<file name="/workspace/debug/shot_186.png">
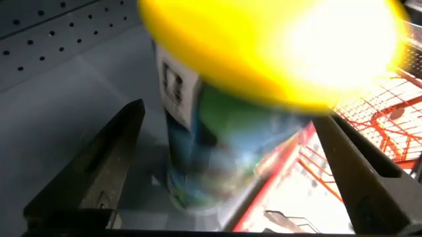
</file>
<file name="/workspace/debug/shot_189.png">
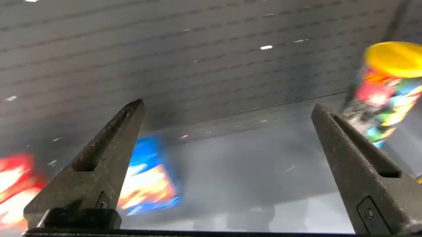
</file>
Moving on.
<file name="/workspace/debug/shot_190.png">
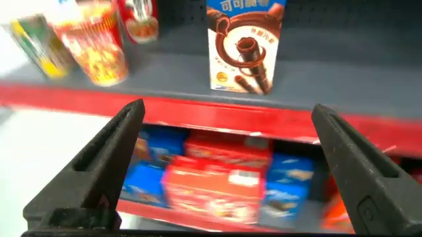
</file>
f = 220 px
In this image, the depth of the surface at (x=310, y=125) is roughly 28.7 centimeters.
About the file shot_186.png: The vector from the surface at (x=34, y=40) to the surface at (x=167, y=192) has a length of 23.3 centimeters.
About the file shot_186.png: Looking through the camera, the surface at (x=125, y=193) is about 21.4 centimeters away.
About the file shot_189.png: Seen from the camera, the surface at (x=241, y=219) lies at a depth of 35.1 centimeters.
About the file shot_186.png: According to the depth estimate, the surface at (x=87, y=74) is 27.7 centimeters from the camera.
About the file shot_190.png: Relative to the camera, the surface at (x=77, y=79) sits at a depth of 35.9 centimeters.
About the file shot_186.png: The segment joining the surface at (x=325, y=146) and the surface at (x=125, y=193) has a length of 18.8 centimeters.
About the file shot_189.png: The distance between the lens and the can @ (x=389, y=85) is 28.6 centimeters.
